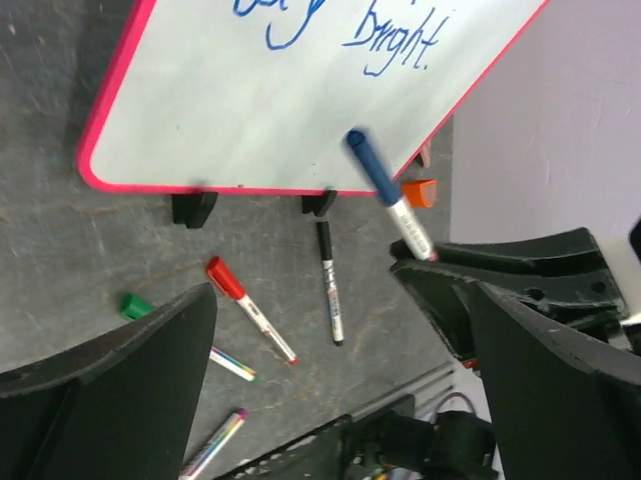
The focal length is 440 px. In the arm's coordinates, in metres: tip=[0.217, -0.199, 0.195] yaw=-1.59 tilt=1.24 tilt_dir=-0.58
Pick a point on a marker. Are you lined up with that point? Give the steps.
Marker: at (402, 214)
Where the gripper would land, going straight down: (73, 283)
Gap right in the picture ≈ 0.074 m
Gap up in the picture ≈ 0.035 m
Picture right, in the arm's axes = (cos(yaw), sin(yaw)) = (cos(-1.59), sin(-1.59)) = (-0.019, -1.000)
Picture up, in the arm's axes = (-sin(yaw), cos(yaw)) = (1.000, -0.019)
Move = gap right × picture right + gap up × picture up = 0.074 × (-0.019, -1.000) + 0.035 × (1.000, -0.019) = (0.034, -0.075) m
Target = tip + move = (0.217, -0.199) + (0.034, -0.075) = (0.251, -0.274) m
Distance to move = √(0.034² + (-0.075)²) = 0.082 m
Lined up (within 0.02 m)? 0.082 ≥ 0.02, so no
